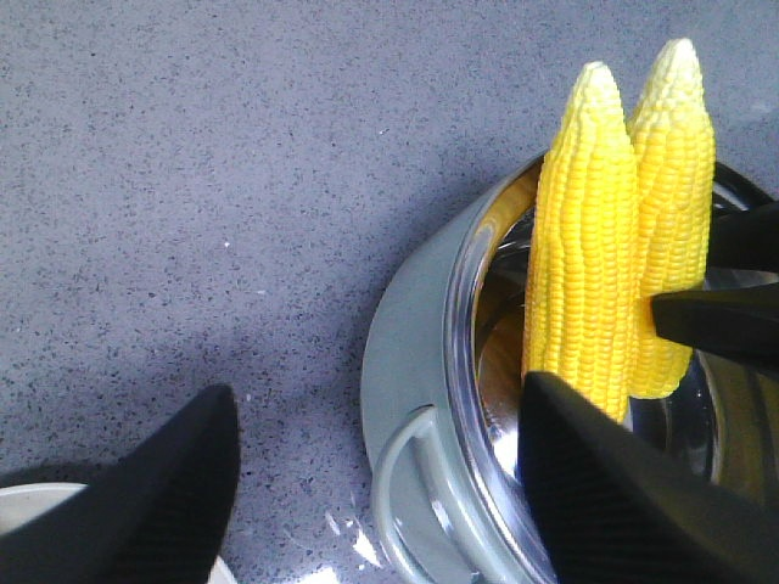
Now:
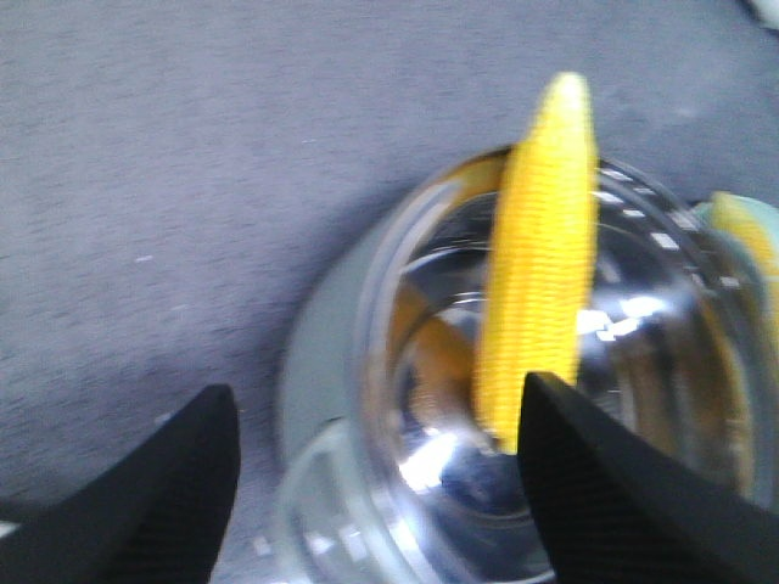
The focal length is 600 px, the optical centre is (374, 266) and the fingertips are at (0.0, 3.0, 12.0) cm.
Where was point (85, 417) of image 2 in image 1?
[176, 393]
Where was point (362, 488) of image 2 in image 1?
[455, 472]
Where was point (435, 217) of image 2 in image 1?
[514, 210]
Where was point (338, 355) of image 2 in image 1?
[426, 343]
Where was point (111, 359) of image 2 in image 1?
[200, 339]
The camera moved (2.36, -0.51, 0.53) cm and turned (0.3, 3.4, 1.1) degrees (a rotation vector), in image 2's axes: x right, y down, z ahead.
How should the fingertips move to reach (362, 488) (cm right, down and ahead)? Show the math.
Match in image 1: (455, 472)
Lens distortion: small
Corrected for the turn = (455, 472) rotated by (-0.3, -3.4, -1.1) degrees = (423, 473)
Disparity in x = 423 - 362 = 61 px
Pixels from centre = 423 - 374 = 49 px
Depth = (focal length · move right - pixels from centre · move ahead) / disparity = (600 · 2.36 - 49 · 0.53) / 61 = (1416 - 25.97) / 61 = 1390.03 / 61 = 22.8 cm
Right of the camera = (x - centre x) · depth / focal length = (362 - 374) · 22.8 / 600 = -0.5 cm
Down from the camera = (y - centre y) · depth / focal length = (488 - 266) · 22.8 / 600 = 8.4 cm
From the fingertips = (right, down, depth) - fingertips = (-0.5, 8.4, 22.8) - (0.0, 3.0, 12.0) = (-0.5, 5.4, 10.8) cm
If I closed now, would that point be between the fingertips? no
